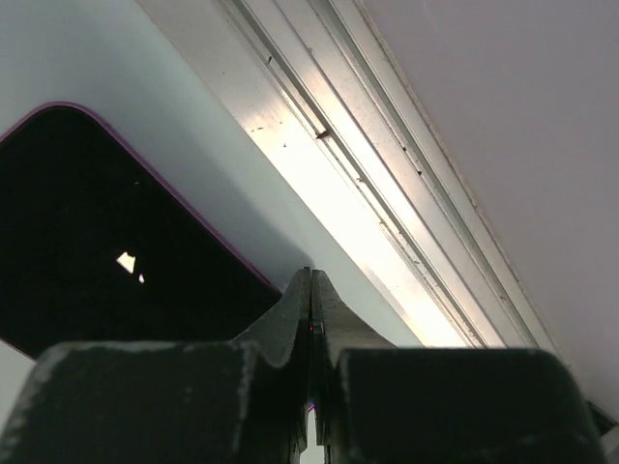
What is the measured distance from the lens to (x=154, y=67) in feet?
0.377

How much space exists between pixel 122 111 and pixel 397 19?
0.124 m

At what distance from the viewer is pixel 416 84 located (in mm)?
185

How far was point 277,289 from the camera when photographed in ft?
0.481

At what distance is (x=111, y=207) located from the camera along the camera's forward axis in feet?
0.387

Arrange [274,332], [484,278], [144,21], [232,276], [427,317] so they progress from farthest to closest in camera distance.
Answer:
[484,278], [427,317], [232,276], [144,21], [274,332]

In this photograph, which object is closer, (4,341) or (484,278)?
(4,341)

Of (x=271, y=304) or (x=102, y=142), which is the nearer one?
(x=102, y=142)

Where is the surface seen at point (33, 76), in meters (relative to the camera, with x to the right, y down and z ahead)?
(-0.079, -0.045, 0.106)

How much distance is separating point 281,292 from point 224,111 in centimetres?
6.9

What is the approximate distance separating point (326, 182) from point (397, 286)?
6.1 centimetres

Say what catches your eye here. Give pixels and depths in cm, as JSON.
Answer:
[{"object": "aluminium rail", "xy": [387, 193], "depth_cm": 17.8}]

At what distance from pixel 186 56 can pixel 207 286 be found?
78 mm

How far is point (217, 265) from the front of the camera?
13.4 cm

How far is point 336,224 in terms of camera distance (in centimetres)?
15.6

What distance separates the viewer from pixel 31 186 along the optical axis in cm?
11.0

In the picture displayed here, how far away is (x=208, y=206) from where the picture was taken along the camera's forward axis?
0.131 metres

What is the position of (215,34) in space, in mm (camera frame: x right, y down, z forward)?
(-34, -69, 130)
